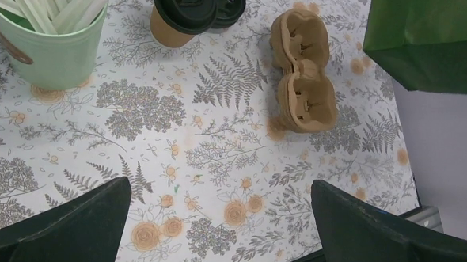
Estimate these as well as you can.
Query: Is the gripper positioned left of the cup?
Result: nope
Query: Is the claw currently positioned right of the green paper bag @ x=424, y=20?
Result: nope
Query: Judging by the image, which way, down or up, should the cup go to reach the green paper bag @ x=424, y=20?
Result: up
